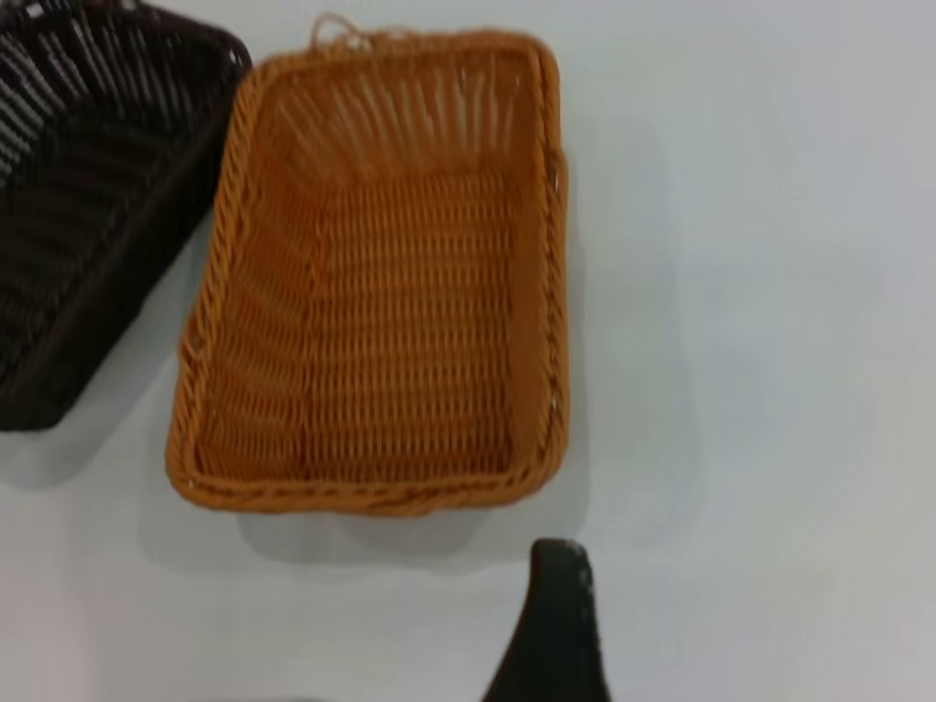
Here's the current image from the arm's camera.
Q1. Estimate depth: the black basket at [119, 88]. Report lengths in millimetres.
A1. 632mm

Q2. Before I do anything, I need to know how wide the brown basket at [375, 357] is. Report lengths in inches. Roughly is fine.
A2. 7in

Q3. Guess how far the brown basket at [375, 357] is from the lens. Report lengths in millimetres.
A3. 512mm

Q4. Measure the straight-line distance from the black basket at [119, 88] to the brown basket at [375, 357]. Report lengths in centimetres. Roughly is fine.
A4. 29cm

